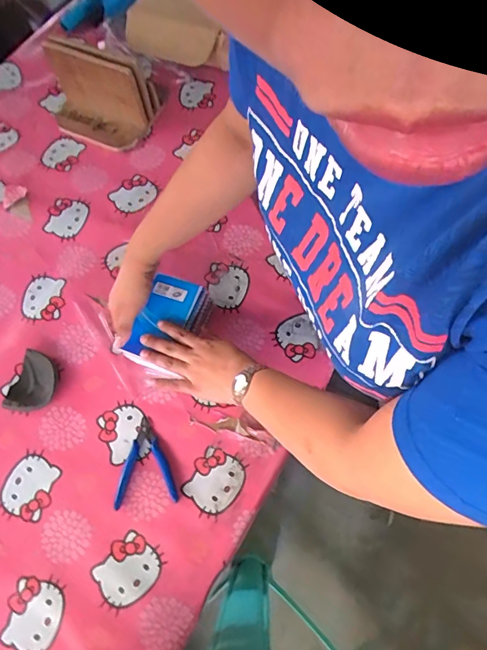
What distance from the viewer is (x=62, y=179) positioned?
31.50 inches

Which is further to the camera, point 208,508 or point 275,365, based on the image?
point 275,365

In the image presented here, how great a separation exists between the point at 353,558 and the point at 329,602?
0.134m

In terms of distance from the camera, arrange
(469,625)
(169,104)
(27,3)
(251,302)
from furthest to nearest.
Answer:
(27,3), (469,625), (169,104), (251,302)

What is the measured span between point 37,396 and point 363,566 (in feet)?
3.340

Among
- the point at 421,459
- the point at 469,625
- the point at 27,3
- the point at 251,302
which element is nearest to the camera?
the point at 421,459

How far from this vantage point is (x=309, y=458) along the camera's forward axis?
39.1cm

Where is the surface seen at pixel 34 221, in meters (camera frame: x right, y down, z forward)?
(-0.381, -0.188, 0.775)

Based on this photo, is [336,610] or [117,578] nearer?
[117,578]

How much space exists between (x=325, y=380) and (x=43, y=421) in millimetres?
419

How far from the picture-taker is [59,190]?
0.788 meters

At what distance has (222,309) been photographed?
2.240ft

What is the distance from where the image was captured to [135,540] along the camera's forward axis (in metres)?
0.557

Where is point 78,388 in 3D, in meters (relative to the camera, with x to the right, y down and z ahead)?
(-0.248, 0.095, 0.641)

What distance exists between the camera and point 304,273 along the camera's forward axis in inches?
13.78

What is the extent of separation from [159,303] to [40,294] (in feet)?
0.776

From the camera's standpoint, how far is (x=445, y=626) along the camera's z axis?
1.102m

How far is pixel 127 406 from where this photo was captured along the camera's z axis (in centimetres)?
63.0

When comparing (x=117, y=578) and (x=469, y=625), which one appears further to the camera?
(x=469, y=625)

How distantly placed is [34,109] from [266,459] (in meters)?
0.833

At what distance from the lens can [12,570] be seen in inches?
21.57

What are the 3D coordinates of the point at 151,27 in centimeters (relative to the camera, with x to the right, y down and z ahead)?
(-18.4, -59.2, 85.0)

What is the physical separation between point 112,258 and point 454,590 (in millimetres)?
1250
